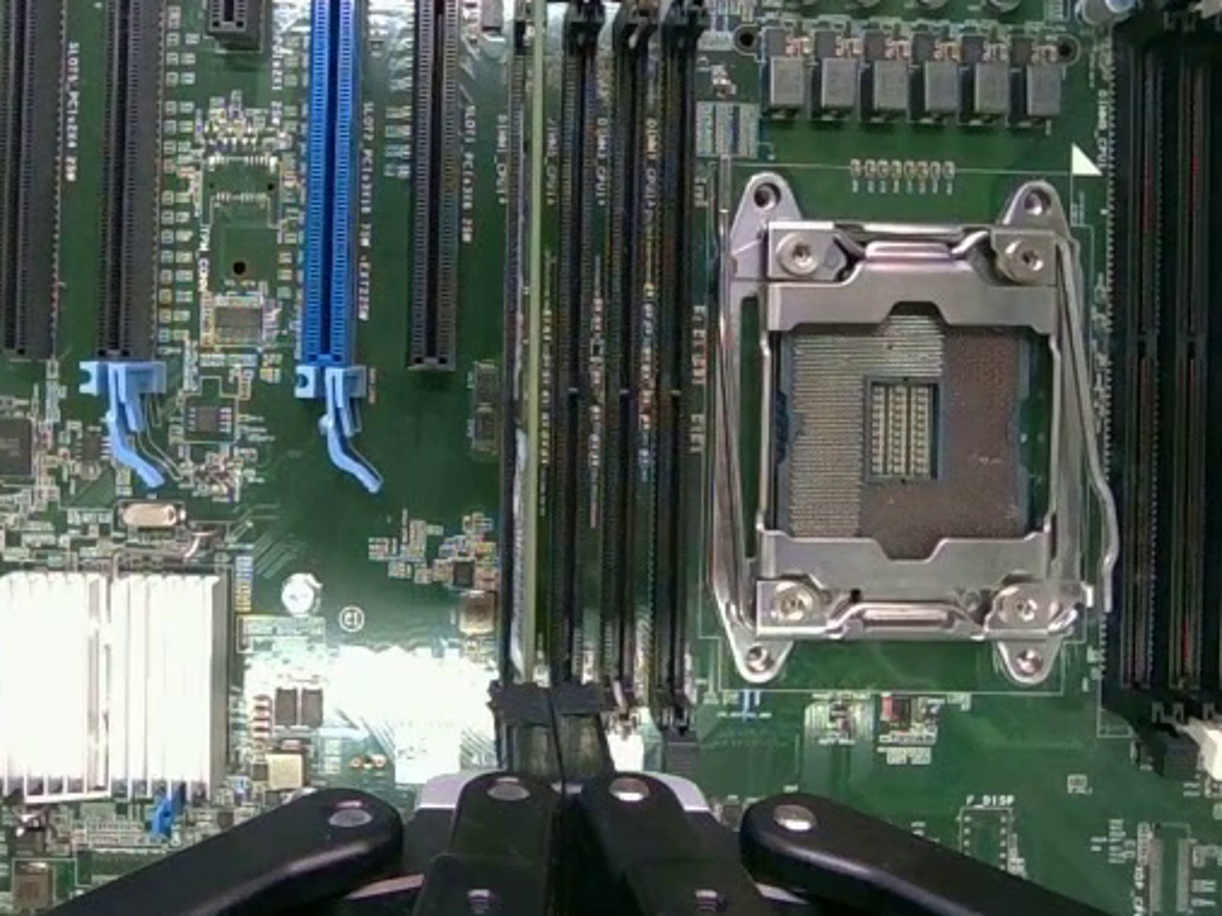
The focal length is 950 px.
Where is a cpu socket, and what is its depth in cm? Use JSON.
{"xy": [907, 492], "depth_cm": 19.2}
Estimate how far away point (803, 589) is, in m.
0.190
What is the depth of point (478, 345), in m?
0.194
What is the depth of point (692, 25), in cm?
18.5
